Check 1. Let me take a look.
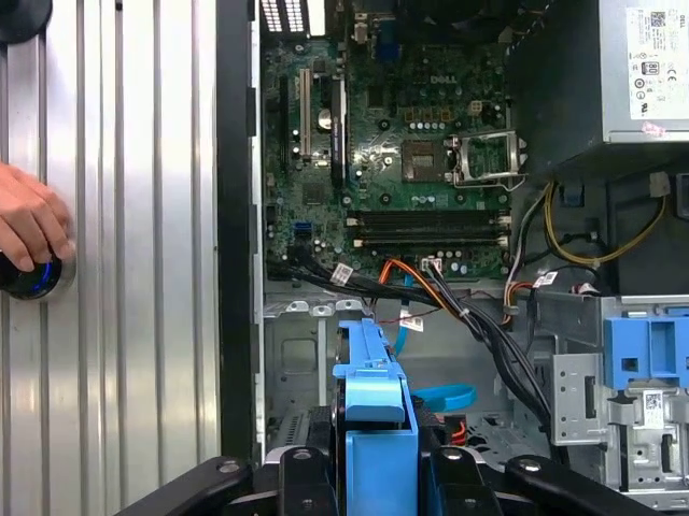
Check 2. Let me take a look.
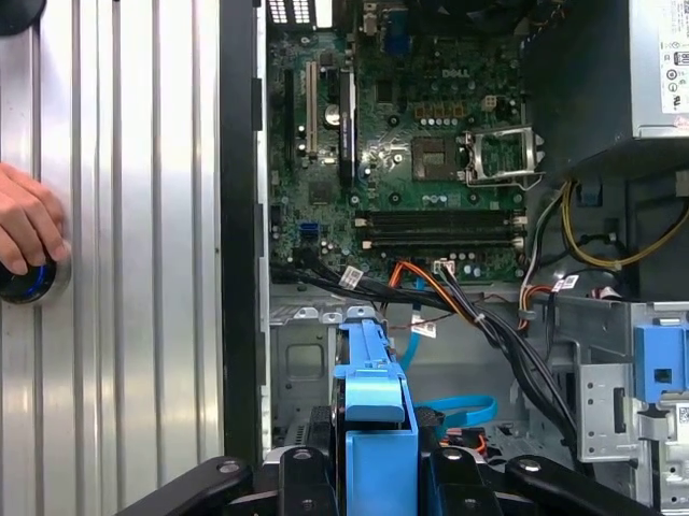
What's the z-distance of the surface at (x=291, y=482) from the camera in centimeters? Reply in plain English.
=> I'd estimate 9.6 cm.
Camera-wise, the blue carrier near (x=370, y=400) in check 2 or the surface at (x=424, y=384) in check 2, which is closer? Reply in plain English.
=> The blue carrier near (x=370, y=400) in check 2 sits closer.
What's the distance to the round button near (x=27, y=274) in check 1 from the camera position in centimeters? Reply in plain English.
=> I'd say 39.3 cm.
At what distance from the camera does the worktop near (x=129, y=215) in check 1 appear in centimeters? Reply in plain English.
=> 44.0 cm, roughly.
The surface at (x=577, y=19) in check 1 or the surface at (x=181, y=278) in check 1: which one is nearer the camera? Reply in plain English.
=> The surface at (x=577, y=19) in check 1 is closer to the camera.
